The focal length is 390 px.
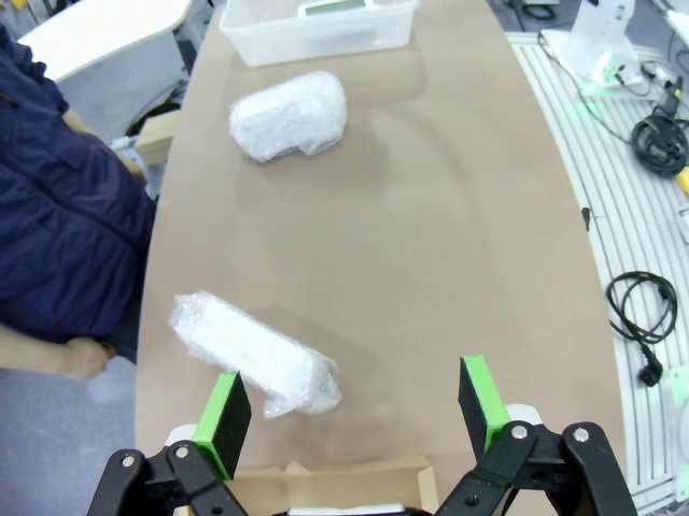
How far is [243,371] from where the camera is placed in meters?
0.353

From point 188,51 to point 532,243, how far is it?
1.260 metres

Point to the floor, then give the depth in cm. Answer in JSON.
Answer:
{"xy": [59, 441], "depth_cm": 137.9}

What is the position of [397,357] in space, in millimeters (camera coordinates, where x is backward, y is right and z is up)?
(-420, 55, -103)

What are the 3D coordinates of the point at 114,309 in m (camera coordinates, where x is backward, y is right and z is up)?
(-0.589, -0.403, -0.077)

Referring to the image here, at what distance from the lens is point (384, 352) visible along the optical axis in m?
0.424

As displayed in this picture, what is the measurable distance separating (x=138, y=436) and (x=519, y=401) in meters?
0.459

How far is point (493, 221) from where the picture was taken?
1.530ft

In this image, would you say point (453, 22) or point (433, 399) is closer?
point (433, 399)

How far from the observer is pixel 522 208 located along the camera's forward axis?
0.469 metres

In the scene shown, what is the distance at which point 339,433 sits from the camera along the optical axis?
395mm

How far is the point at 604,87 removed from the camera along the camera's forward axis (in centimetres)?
68.4

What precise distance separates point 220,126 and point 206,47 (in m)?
0.253

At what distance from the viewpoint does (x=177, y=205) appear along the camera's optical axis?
1.740 ft

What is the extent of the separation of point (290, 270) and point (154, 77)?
2233 millimetres

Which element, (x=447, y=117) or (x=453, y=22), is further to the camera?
(x=453, y=22)

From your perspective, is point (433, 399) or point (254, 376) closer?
point (254, 376)

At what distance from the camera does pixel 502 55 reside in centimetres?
58.1
